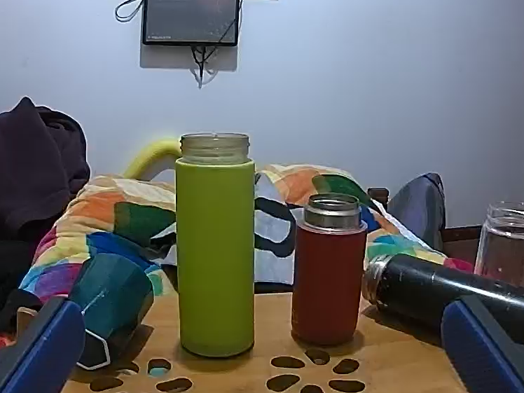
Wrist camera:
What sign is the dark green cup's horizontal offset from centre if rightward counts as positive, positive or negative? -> negative
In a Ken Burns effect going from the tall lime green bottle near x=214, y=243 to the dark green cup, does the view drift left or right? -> left
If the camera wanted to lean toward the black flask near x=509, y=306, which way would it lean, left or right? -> right
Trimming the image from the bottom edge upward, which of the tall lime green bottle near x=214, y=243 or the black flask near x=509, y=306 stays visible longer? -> the tall lime green bottle
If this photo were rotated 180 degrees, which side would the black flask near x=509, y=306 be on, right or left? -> left
